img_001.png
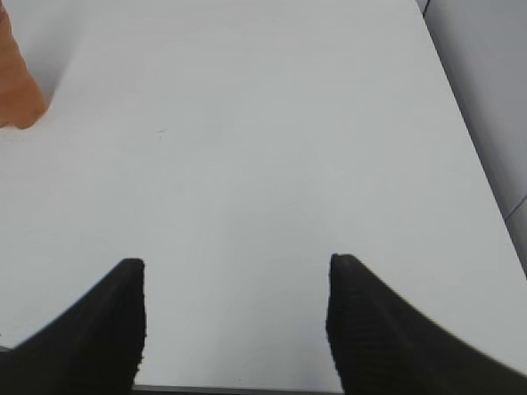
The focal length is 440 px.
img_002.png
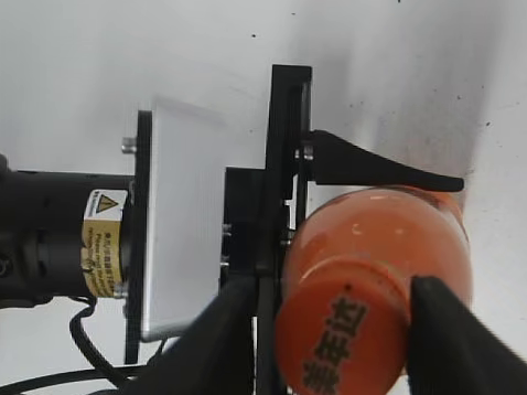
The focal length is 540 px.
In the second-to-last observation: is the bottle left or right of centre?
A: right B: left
B
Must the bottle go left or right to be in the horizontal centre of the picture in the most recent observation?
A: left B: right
A
